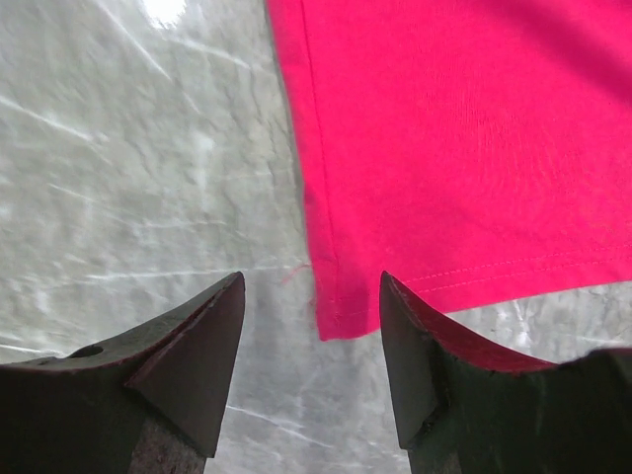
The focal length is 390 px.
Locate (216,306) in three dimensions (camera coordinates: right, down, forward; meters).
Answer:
(-0.031, 0.021, 0.112)

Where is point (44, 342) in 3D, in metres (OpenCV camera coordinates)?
(-0.128, 0.049, 0.176)

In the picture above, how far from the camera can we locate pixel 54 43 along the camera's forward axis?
0.469 feet

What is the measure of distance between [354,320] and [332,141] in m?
0.09

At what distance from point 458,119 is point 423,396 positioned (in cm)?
12.1

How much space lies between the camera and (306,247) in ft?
0.58

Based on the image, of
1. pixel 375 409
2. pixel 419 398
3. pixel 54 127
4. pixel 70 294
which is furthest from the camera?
pixel 375 409

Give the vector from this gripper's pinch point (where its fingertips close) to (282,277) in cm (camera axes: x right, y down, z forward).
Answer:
(-1.4, 0.1, 3.1)

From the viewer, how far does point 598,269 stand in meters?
0.19

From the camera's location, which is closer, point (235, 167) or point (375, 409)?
point (235, 167)

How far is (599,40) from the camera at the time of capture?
0.16m

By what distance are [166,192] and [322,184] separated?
66 mm

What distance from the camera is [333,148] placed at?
0.16 metres

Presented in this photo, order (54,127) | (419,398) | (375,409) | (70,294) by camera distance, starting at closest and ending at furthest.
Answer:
1. (419,398)
2. (54,127)
3. (70,294)
4. (375,409)

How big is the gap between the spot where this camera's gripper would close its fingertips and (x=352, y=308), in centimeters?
4.6

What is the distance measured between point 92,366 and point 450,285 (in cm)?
15.8

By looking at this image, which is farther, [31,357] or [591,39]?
[31,357]

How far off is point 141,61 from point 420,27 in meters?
0.11

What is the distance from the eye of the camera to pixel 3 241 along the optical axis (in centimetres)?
16.2

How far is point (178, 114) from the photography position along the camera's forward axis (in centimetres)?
15.5

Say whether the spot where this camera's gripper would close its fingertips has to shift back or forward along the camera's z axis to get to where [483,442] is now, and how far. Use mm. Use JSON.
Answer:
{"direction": "back", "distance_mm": 92}

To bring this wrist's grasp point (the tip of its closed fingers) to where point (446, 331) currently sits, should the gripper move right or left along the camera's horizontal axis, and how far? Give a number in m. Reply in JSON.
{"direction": "right", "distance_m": 0.034}

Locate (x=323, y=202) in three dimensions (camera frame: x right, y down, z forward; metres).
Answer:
(0.000, -0.014, 0.169)

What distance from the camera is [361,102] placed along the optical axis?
156 millimetres

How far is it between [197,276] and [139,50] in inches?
3.72

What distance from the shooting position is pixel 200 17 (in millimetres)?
145

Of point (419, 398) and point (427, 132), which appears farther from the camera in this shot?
point (427, 132)
